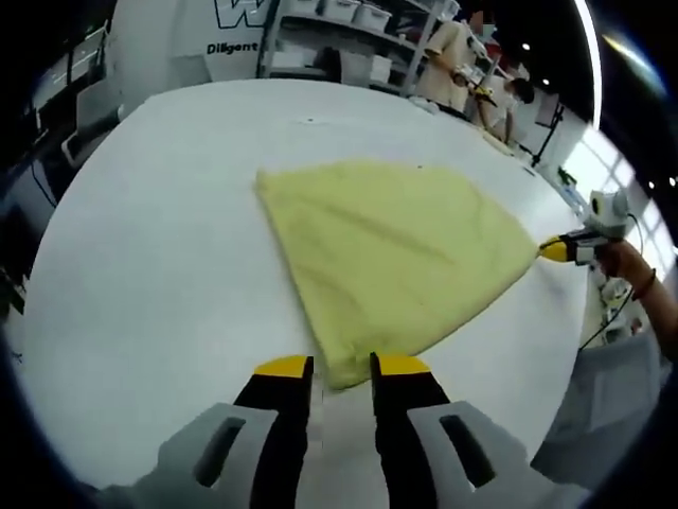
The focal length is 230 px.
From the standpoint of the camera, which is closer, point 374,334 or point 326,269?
point 374,334

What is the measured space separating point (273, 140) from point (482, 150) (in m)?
0.795

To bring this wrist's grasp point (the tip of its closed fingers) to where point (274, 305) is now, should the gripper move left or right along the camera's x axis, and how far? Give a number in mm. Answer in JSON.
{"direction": "left", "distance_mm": 44}

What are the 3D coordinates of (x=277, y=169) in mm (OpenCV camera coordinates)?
(-79, -101, 244)

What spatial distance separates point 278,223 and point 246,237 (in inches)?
1.18

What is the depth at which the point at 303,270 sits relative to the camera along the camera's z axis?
0.158 metres

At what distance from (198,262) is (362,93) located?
0.910 m

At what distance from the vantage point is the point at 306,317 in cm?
14.5

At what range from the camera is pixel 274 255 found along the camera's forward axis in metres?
0.170

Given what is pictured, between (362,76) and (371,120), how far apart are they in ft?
5.229

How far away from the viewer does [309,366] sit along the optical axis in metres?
0.096

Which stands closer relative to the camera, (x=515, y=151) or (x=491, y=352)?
(x=491, y=352)

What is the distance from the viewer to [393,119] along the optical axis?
1.771 feet

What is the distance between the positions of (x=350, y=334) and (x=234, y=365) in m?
0.075

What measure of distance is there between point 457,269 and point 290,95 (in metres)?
0.605

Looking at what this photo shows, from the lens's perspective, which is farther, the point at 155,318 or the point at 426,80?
the point at 426,80

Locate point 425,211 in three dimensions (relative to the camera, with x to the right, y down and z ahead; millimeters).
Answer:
(93, -49, 243)

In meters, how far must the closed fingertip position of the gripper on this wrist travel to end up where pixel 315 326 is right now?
0.020

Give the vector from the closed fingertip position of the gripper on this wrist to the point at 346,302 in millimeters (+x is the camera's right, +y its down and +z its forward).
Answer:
(4, -19, 23)

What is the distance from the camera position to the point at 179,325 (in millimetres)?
115

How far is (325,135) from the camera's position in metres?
0.340

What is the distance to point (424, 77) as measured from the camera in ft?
3.561

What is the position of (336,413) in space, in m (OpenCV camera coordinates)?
(-0.005, 0.094, 0.109)

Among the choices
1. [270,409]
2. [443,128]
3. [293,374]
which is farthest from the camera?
[443,128]

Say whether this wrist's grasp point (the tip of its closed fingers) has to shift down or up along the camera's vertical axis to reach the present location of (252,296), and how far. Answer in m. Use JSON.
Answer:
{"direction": "up", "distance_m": 0.022}

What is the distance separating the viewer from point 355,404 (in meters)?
0.115

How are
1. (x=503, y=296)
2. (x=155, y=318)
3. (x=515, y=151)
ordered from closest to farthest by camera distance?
(x=155, y=318), (x=503, y=296), (x=515, y=151)
